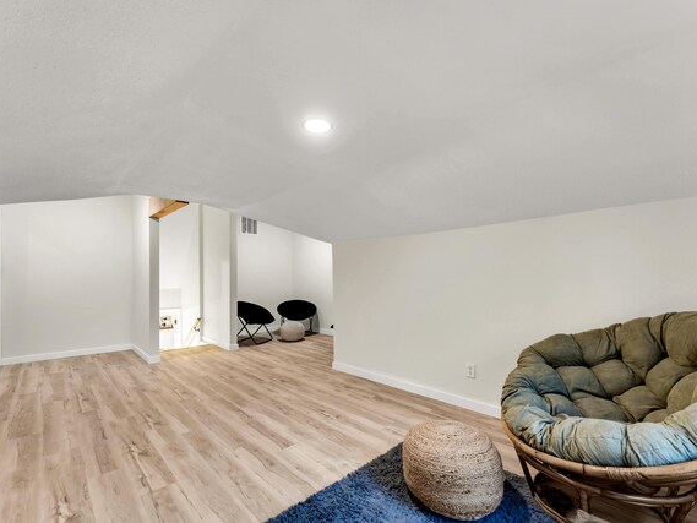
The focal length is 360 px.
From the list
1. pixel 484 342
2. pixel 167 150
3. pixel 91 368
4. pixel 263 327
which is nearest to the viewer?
pixel 167 150

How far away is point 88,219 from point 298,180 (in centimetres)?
439

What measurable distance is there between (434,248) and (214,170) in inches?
74.4

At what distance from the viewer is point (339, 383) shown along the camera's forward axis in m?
3.68

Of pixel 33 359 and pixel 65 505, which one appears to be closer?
pixel 65 505

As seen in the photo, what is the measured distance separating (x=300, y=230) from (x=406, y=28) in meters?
2.80

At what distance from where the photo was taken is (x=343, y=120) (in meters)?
1.77

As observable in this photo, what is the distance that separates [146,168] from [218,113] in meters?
0.85

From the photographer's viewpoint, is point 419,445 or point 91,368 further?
point 91,368

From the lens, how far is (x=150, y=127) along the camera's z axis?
175cm

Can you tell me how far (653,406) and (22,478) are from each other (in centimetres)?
333

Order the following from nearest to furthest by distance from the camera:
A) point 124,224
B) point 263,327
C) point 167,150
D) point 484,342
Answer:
point 167,150 → point 484,342 → point 124,224 → point 263,327

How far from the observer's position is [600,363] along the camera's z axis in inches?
80.0

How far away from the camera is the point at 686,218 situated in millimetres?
2011

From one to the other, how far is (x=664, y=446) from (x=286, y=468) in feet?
5.77

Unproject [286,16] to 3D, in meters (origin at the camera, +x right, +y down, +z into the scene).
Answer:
(-0.21, -0.81, 1.19)

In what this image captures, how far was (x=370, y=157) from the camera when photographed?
83.9 inches

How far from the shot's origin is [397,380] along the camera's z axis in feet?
11.5

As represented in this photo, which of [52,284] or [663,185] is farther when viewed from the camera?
[52,284]

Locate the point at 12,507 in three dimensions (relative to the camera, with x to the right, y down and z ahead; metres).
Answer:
(-1.64, 1.21, 1.76)

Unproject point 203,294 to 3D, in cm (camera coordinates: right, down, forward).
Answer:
(-247, 57, 614)

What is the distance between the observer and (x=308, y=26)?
4.04 ft

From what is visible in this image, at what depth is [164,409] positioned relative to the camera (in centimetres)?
303
